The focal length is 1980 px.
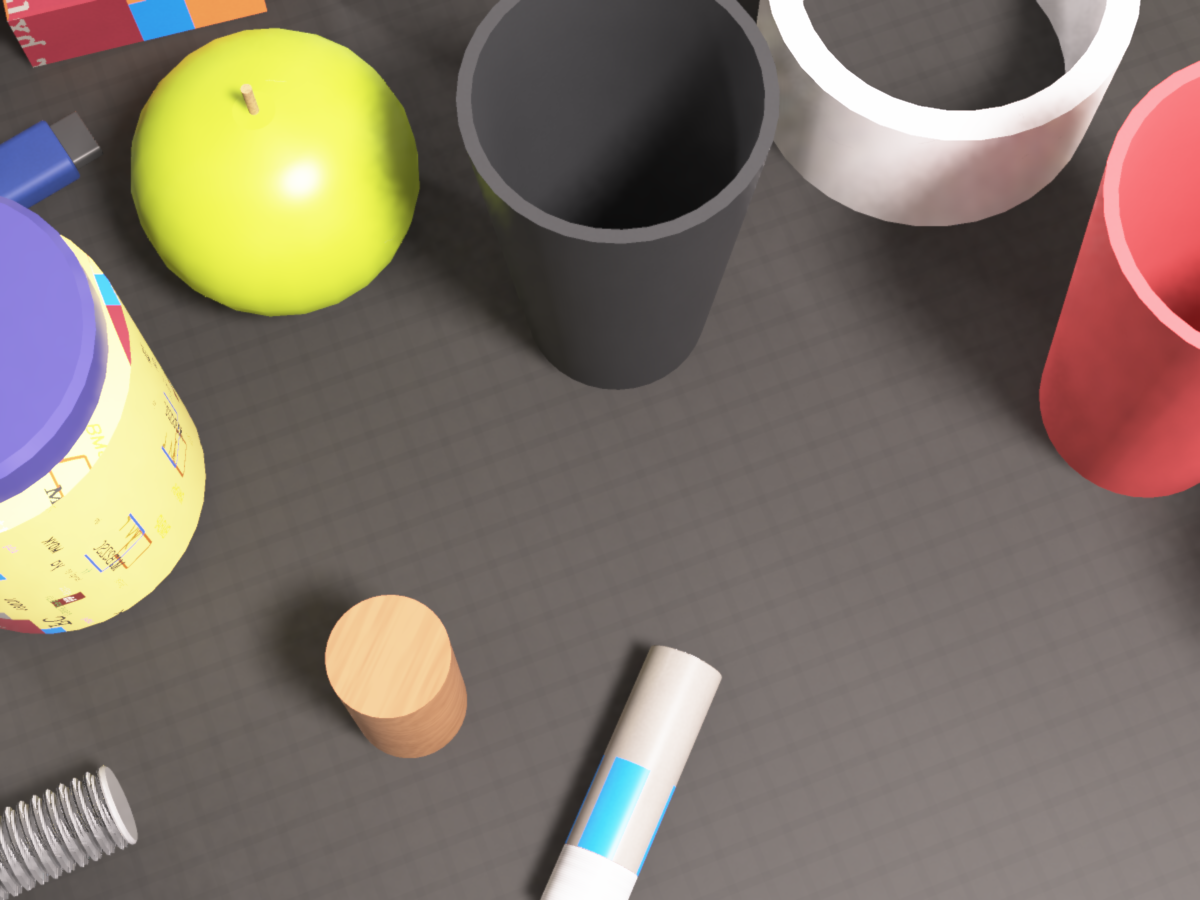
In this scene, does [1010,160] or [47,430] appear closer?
[47,430]

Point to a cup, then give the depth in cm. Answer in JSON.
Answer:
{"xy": [617, 159], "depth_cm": 47.9}

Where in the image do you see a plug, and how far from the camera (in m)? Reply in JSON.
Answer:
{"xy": [45, 159], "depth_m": 0.509}

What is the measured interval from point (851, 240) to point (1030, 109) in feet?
0.204

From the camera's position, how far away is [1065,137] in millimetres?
489

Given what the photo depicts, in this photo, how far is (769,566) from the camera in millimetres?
485

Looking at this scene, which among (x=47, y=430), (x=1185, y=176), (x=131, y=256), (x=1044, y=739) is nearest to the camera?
(x=47, y=430)

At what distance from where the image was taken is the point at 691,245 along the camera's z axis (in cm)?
40.4

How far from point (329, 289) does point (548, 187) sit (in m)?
0.058

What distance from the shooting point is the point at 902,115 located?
0.470 meters

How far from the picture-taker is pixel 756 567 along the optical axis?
0.485 meters

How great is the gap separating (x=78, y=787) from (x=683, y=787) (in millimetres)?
139

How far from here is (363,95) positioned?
18.28 inches

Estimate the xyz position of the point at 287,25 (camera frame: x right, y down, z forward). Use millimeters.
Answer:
(-84, -115, 533)

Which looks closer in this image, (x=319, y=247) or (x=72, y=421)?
(x=72, y=421)

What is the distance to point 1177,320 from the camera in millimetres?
383

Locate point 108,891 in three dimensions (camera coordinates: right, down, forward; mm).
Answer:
(-115, 103, 461)

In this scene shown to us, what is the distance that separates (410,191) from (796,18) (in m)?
0.102

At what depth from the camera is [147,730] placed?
0.473 metres
